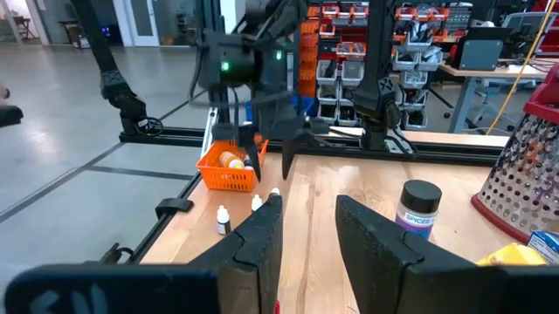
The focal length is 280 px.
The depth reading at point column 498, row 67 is 1.905 metres.
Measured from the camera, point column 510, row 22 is 2.563 metres away.
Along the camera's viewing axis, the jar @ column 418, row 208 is 0.343 metres out.
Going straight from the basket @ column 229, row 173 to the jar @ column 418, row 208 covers 0.321 metres.
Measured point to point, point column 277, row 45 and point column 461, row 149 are 0.523 metres apart.
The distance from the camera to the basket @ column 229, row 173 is 0.523 metres.
